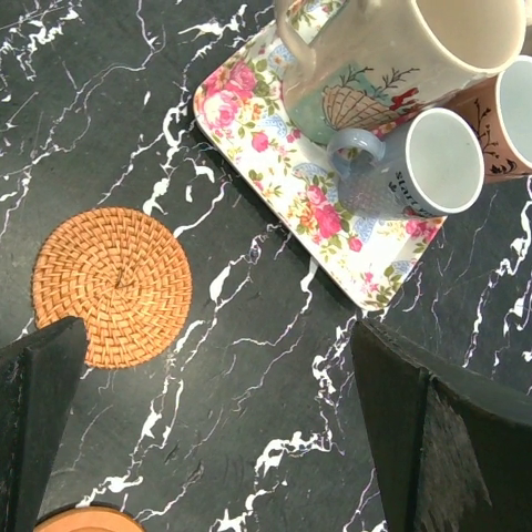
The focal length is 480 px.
### Left or right of the gripper: the pink floral tray at <368, 249>?
[A] right [B] left
[A] right

### How far ahead of your fingertips is the pink floral tray at <368, 249>, counting only the way the gripper faces?
[A] 177 millimeters [B] 383 millimeters
[A] 177 millimeters

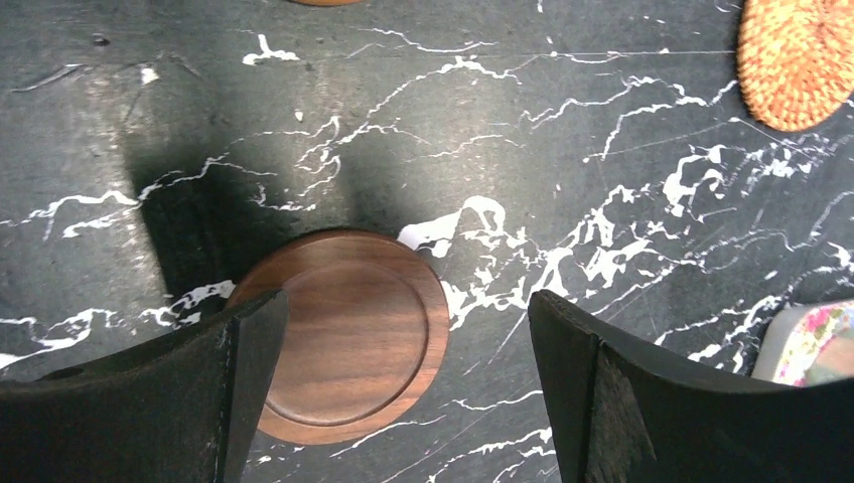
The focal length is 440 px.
### Left or right of the gripper: the dark brown coaster at <366, 334>?
[A] left [B] right
[A] left

